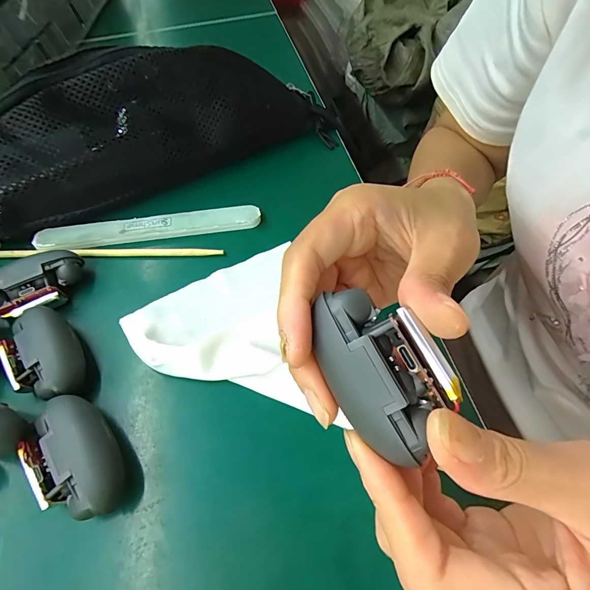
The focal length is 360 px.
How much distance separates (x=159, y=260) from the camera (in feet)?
0.87

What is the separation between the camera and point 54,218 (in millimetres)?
270

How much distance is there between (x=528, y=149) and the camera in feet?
0.71

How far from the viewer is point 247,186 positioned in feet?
1.07

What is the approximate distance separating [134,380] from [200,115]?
0.21 meters

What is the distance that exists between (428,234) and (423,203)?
2.0cm

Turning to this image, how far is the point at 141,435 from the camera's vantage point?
202 millimetres

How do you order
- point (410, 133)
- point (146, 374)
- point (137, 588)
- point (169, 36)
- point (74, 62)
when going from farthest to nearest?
point (410, 133), point (169, 36), point (74, 62), point (146, 374), point (137, 588)

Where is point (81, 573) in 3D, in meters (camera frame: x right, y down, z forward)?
(-0.101, 0.130, 0.170)

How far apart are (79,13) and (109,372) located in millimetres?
529

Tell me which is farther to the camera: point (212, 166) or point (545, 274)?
point (212, 166)

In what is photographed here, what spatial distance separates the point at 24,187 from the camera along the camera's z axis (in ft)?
0.80

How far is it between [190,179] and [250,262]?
0.11 meters

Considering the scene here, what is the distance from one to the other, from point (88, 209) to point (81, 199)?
0.034ft

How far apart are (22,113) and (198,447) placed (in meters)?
0.26

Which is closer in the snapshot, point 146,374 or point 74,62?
point 146,374

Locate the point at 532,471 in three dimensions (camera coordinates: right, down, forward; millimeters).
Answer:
(73, 54, 116)

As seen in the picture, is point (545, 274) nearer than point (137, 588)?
No

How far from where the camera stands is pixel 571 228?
0.21 metres

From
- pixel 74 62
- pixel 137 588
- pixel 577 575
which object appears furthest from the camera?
pixel 74 62

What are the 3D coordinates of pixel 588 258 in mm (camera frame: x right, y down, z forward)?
(170, -21, 213)

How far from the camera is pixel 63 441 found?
0.18 meters

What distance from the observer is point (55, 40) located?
0.41m
